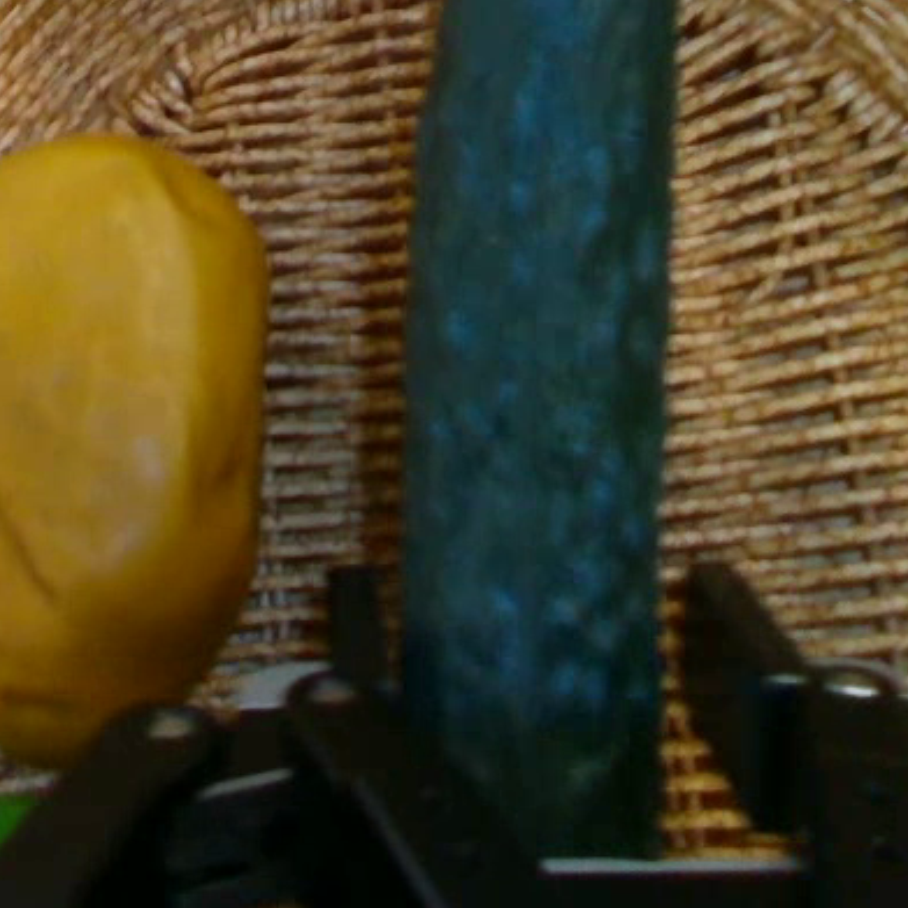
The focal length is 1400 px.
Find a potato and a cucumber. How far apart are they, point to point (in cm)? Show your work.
Potato: pixel (70, 430), depth: about 18.4 cm
Cucumber: pixel (544, 305), depth: about 16.4 cm
Offset in the image plane: about 6.0 cm
Depth offset = 18.4 - 16.4 = 2.0 cm
Straight-line distance = sqrt(offset in the image plane^2 + depth offset^2) = sqrt(6.0^2 + 2.0^2) = 6.3 cm
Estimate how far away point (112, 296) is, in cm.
18.9
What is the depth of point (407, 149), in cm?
24.2
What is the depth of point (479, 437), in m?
0.164
